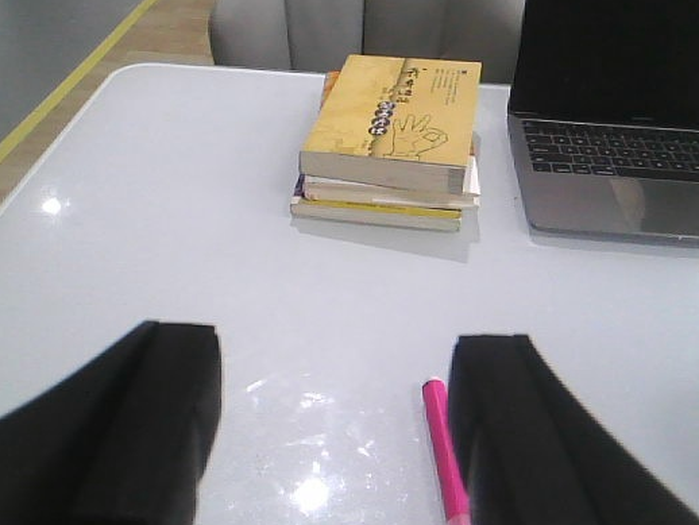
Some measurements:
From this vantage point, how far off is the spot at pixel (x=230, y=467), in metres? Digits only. 0.410
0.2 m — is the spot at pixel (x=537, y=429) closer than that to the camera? yes
